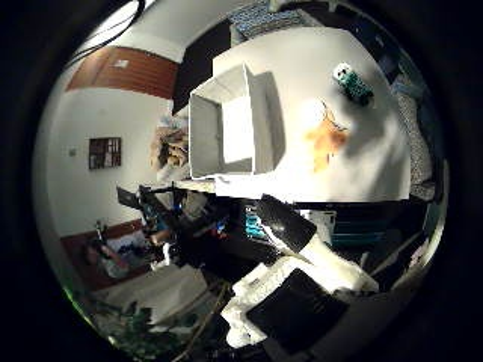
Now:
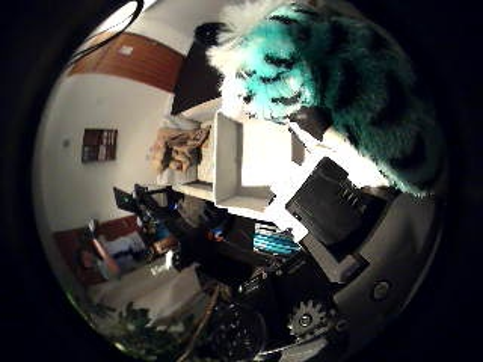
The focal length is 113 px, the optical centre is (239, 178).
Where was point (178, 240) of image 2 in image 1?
[175, 233]
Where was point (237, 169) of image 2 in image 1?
[219, 147]
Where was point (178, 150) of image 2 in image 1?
[174, 145]
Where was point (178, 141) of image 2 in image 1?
[174, 137]
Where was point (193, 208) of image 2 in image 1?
[195, 205]
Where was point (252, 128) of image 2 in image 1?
[229, 106]
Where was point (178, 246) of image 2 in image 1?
[175, 239]
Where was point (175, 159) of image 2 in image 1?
[172, 154]
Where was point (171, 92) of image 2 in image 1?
[170, 99]
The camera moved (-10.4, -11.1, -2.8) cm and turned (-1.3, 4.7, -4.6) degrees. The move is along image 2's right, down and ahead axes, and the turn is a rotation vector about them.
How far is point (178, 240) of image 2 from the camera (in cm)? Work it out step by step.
Match in image 1: (175, 233)
Lens distortion: too large to triangulate
Depth ≈ 65.2 cm
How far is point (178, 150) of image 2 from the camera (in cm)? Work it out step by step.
Match in image 1: (174, 145)
Lens distortion: too large to triangulate
Depth ≈ 83.8 cm
